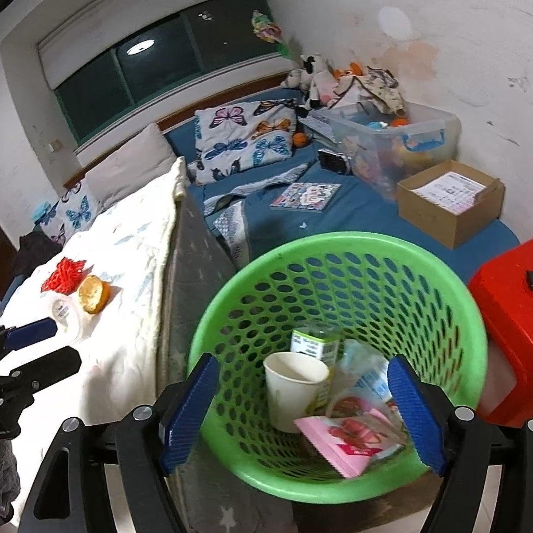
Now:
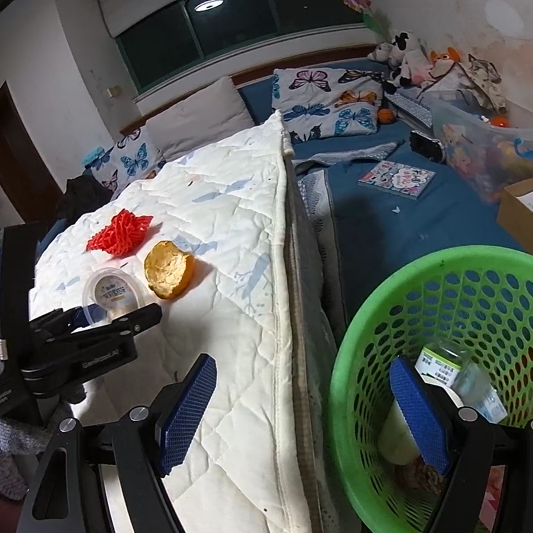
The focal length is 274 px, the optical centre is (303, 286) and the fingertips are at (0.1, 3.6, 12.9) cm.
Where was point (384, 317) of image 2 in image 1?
[236, 305]
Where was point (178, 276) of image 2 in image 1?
[98, 297]
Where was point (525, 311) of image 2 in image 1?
[377, 281]
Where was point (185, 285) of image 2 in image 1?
[103, 303]
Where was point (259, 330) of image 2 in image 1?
[141, 320]
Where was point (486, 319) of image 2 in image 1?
[348, 297]
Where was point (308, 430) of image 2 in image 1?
[165, 376]
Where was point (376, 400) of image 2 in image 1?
[258, 377]
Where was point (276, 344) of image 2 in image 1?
[149, 327]
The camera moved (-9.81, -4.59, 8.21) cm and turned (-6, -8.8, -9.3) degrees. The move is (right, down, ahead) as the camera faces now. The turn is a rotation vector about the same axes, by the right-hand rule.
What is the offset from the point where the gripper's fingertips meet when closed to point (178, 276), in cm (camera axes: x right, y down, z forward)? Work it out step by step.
In image 1: (98, 297)
Lens distortion: too large to triangulate
Estimated depth ≈ 22.3 cm
Right of the camera ≈ -10.9 cm
Down from the camera ≈ -0.8 cm
From the fingertips = (right, down, depth) − fingertips = (-10.9, -0.8, 22.3) − (0.1, 3.6, 12.9) = (-11.0, -4.4, 9.4) cm
Would closing now pinch that exact spot? no
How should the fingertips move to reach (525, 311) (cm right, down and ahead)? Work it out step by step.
In image 1: (377, 281)
Lens distortion: too large to triangulate
Estimated depth ≈ 22.1 cm
Right of the camera ≈ 23.9 cm
Down from the camera ≈ 2.7 cm
From the fingertips = (right, down, depth) − fingertips = (23.9, 2.7, 22.1) − (0.1, 3.6, 12.9) = (23.8, -0.9, 9.2) cm
Would closing now pinch that exact spot? no
